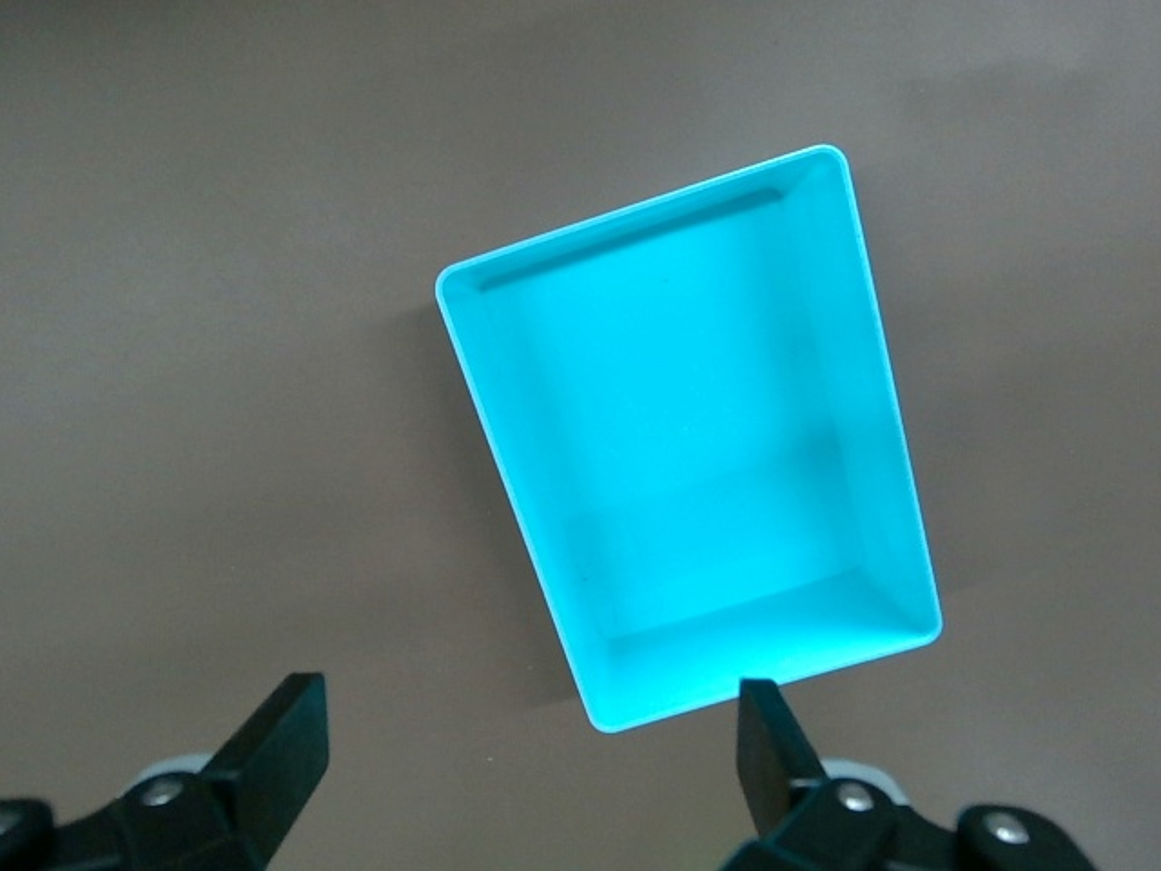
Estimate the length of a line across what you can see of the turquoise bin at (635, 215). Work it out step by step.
True size ≈ 23.7 cm
Edge pixels: (511, 506), (894, 388)
Size in the image = sqrt((894 - 511)^2 + (506 - 388)^2) = 401 px
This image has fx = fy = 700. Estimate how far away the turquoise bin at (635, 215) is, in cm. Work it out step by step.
Depth = focal length * true size / size in the image = 700 * 23.7 / 401 = 41.4 cm
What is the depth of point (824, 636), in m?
0.481
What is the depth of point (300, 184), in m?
0.483
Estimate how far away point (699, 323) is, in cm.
50.4
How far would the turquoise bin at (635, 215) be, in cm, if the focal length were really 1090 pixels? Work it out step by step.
Depth = focal length * true size / size in the image = 1090 * 23.7 / 401 = 64.4 cm
